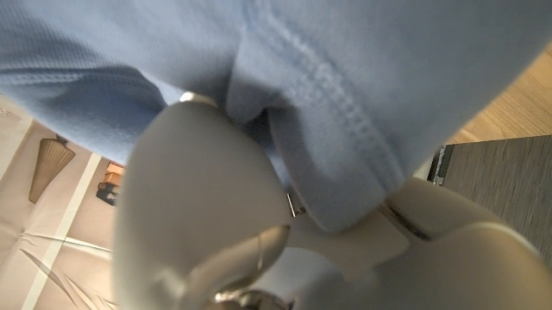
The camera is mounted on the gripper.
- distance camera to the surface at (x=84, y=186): 40.0 centimeters
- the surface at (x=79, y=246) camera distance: 39.7 centimeters
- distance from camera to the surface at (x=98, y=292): 40.3 centimeters
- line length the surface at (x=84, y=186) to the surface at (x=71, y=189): 2.4 centimeters
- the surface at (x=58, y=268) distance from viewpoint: 39.0 centimeters
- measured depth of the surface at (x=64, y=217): 39.2 centimeters
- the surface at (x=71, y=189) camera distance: 39.4 centimeters
